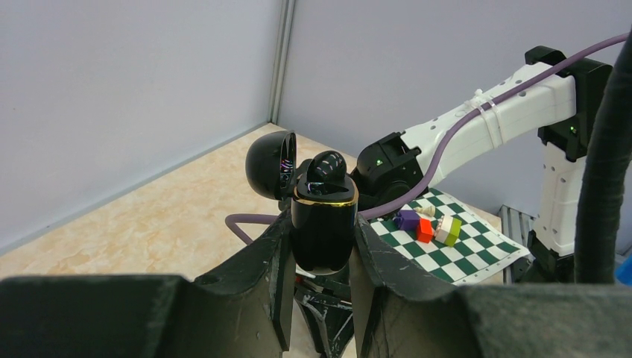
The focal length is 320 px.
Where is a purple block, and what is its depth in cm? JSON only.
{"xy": [407, 218], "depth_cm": 68.1}
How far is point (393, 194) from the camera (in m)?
0.366
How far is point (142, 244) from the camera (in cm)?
52.1
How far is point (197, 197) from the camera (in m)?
0.646
